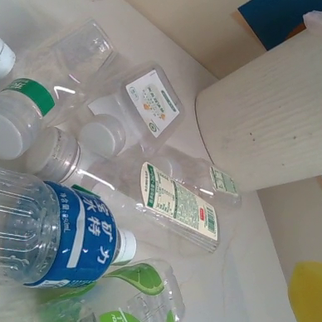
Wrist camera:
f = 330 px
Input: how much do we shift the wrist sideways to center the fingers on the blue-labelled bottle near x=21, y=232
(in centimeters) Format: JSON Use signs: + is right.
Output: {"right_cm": -5.3}
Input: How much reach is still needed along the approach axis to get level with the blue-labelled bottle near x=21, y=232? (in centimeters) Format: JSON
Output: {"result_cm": 6.3}
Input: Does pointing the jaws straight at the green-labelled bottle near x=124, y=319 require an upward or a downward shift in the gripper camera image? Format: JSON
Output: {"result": "down"}
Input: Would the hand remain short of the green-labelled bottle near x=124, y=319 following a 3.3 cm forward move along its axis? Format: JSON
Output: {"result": true}
